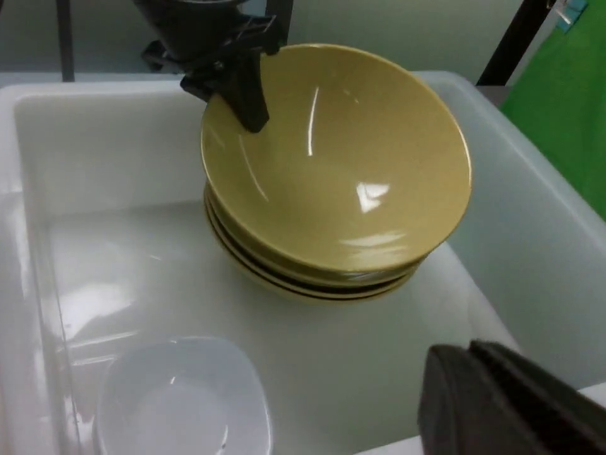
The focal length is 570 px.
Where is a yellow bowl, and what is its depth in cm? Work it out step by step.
Location: (343, 185)
Opposite edges: (247, 231), (430, 90)
Size in pixels = sqrt((430 - 247)**2 + (231 - 90)**2) = 231 px
Real size ~ 21.7 cm
Depth = focal length * real size / size in pixels = 570 * 21.7 / 231 = 53.5 cm
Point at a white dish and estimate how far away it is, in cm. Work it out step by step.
Location: (180, 400)
Opposite edges: (100, 395), (264, 395)
Size in pixels = 264 - 100 = 164 px
Real size ~ 12.5 cm
Depth = focal length * real size / size in pixels = 570 * 12.5 / 164 = 43.4 cm
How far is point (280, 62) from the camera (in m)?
0.526
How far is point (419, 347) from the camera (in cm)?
57.1
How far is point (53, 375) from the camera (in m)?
0.368
